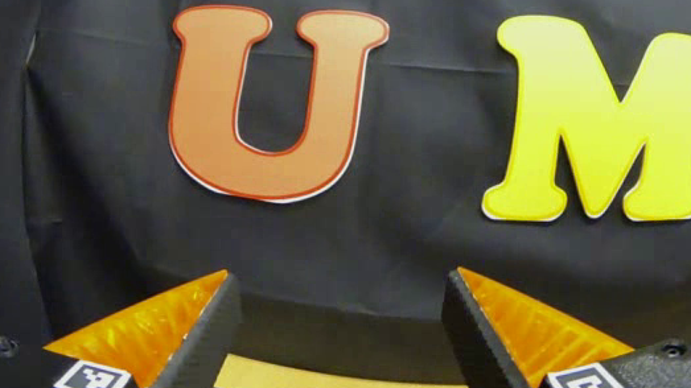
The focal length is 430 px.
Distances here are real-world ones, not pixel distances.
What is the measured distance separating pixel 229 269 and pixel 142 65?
38.0 cm

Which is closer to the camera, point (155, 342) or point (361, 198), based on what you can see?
point (155, 342)

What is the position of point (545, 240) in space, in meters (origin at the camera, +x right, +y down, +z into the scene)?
(0.278, 0.087, 0.545)

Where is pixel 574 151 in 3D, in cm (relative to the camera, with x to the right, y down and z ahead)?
(31.6, -5.3, 51.7)

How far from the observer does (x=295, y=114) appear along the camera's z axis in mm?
569

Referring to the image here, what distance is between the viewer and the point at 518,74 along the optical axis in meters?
0.511

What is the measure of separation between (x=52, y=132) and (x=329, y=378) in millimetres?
634

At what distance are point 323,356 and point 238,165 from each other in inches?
14.67

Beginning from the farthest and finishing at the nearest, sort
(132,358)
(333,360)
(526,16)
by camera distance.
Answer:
(333,360) → (526,16) → (132,358)

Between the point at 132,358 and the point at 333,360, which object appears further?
the point at 333,360

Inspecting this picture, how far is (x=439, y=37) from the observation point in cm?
51.9

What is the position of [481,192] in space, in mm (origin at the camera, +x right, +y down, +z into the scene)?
(184, 2, 549)

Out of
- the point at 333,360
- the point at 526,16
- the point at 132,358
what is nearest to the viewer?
the point at 132,358

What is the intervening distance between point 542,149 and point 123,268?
685 mm

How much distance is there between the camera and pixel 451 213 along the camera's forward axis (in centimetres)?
55.7

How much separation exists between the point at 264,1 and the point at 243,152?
0.834 feet

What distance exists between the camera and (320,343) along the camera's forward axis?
0.628m

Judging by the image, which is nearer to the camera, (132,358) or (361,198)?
(132,358)

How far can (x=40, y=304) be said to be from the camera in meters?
0.612

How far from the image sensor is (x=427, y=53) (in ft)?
1.725

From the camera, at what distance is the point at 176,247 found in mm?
615

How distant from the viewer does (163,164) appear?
0.595 m

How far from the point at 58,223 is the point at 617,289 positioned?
91.0 cm
